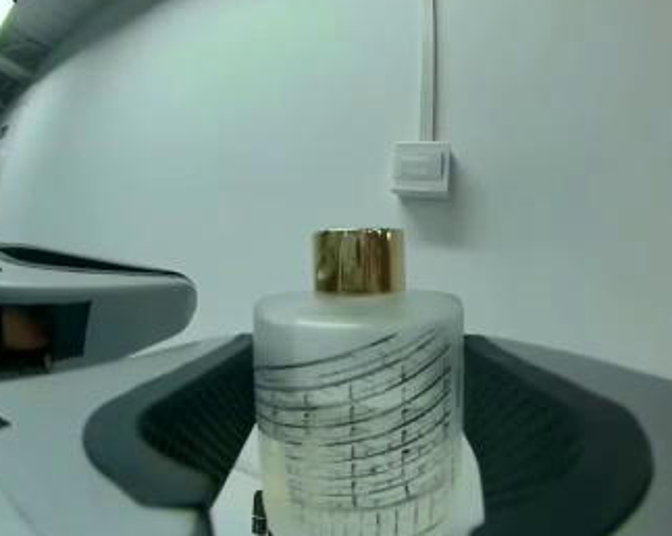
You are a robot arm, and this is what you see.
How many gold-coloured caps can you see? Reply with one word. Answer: One
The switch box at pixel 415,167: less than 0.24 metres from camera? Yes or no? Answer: no
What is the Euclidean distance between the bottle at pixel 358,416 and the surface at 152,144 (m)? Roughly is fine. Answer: 0.99 metres
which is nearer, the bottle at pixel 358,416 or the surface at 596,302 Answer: the bottle at pixel 358,416
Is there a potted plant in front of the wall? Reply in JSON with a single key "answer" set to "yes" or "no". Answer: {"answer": "no"}
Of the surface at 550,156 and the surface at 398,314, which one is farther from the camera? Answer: the surface at 550,156
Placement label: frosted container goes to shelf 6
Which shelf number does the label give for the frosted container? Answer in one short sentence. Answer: The label says it goes to shelf 6.
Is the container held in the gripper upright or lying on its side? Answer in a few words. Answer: It is upright.
